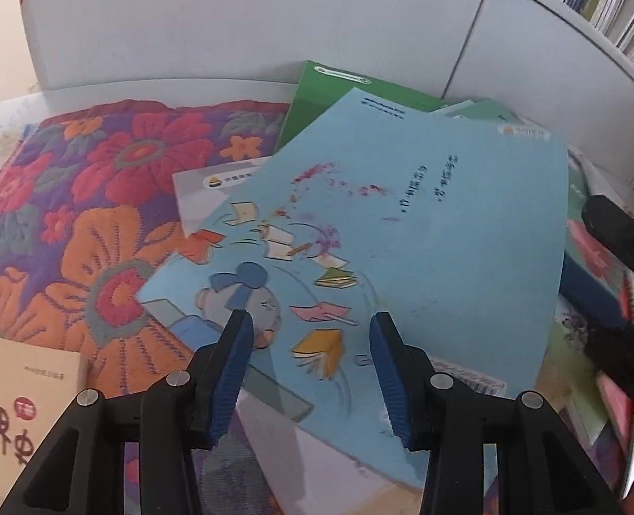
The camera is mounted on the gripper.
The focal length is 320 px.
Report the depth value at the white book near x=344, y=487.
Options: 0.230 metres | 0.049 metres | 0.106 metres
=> 0.106 metres
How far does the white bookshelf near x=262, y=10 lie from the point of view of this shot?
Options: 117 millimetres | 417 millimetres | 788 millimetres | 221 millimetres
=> 221 millimetres
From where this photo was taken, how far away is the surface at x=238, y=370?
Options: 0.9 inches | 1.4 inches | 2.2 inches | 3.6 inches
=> 3.6 inches
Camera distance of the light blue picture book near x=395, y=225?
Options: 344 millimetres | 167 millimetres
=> 167 millimetres
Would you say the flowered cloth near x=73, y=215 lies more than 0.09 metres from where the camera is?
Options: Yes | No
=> Yes
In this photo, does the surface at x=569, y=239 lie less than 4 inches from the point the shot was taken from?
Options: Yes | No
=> No
